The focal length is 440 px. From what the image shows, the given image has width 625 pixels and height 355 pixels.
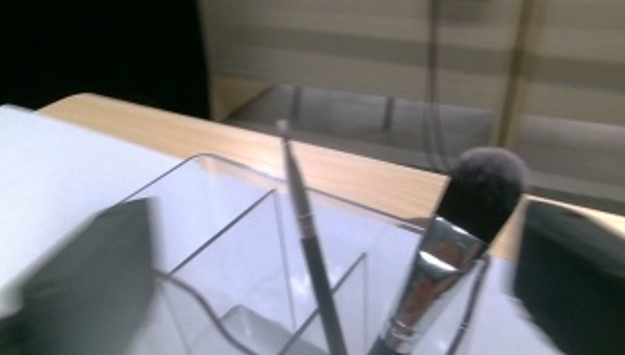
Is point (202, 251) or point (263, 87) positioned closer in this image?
point (202, 251)

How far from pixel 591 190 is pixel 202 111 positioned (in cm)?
122.5

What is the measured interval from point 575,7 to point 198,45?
998 mm

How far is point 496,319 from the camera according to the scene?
227 millimetres

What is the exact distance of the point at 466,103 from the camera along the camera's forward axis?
53.27 inches

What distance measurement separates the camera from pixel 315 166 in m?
0.398

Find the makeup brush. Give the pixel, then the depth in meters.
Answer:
(432, 277), 0.132 meters

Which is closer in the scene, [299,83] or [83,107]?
[83,107]

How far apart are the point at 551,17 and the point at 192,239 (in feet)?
4.028

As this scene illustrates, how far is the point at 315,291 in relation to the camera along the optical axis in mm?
138

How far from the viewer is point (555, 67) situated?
3.932 feet

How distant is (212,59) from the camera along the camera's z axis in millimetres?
1730

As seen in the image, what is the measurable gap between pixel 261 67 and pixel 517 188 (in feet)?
5.244

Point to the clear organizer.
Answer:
[271,285]

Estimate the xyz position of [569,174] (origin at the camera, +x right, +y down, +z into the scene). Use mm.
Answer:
(818, -9, 1428)

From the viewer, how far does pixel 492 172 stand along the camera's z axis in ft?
0.406

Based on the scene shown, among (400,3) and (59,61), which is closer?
(59,61)

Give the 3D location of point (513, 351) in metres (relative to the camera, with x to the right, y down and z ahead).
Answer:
(0.096, 0.084, 0.211)

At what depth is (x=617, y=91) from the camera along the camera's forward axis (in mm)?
1159
